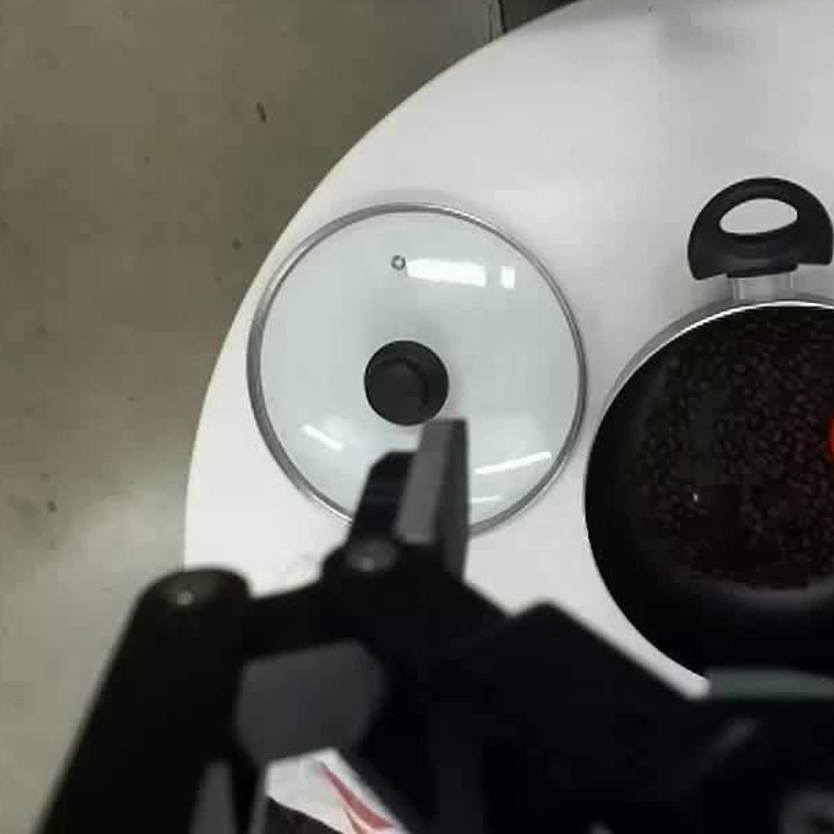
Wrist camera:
To move the pot near (x=788, y=565) closer to the middle of the picture, which way would it have to go, left or right?
left
If I put my fingers on the right side of the lid near (x=412, y=326), from the camera's view, are they between the lid near (x=412, y=326) and the handle near (x=740, y=255)?
yes
Putting the lid near (x=412, y=326) into the spot the handle near (x=740, y=255) currently occupies means moving it which way in the image, left or right?
right
